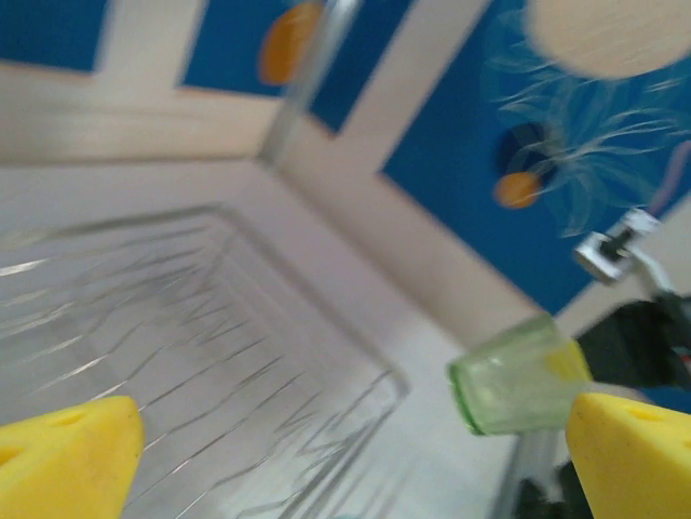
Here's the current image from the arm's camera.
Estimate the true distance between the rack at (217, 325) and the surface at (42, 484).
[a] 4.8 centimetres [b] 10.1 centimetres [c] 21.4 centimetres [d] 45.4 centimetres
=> d
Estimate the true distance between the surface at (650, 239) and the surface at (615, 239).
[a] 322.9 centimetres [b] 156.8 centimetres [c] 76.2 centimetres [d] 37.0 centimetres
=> d
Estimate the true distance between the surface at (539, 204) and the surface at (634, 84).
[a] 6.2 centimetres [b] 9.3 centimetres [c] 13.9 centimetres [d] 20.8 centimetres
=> d
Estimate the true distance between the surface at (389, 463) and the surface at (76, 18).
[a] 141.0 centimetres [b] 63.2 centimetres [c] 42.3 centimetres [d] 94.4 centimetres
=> b
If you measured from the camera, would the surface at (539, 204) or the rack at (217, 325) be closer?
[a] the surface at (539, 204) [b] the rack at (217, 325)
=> b
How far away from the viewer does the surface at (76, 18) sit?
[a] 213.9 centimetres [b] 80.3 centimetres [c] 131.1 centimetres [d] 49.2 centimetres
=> d
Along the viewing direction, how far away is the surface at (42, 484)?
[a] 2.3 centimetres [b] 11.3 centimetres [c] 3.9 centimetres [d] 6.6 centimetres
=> d
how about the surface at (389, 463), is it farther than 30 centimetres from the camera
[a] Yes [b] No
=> a
